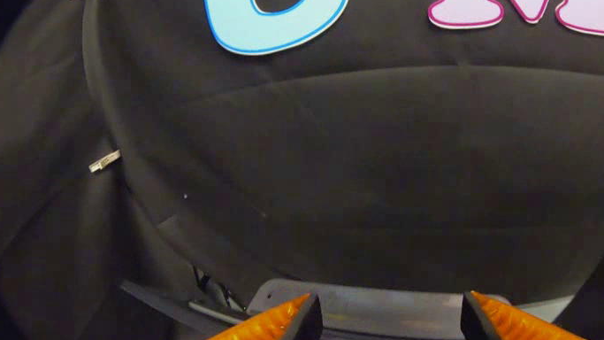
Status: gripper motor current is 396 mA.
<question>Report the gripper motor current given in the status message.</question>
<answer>The gripper motor current is 396 mA.</answer>
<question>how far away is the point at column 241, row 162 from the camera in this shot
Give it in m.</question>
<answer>about 0.654 m</answer>
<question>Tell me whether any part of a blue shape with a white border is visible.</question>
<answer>Yes, part of a blue shape with a white border is visible at the top of the photo.</answer>
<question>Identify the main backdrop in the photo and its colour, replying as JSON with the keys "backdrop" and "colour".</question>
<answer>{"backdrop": "draped cloth", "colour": "black"}</answer>
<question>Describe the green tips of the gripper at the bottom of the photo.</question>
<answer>The gripper parts at the bottom are orange and black, not green.</answer>
